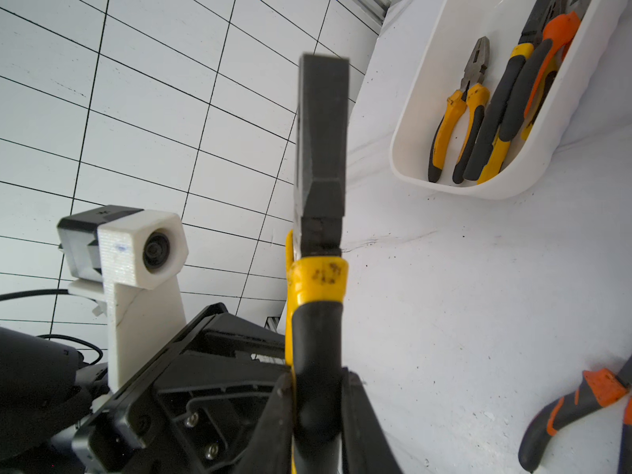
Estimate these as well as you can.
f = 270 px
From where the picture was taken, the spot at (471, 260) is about 29.3 cm away.
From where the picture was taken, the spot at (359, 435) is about 6.8 cm away.
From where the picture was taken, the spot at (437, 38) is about 31.8 cm away.
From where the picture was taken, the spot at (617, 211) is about 20.5 cm away.
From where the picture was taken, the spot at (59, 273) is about 48.6 cm away.
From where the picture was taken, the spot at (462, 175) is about 30.7 cm away.
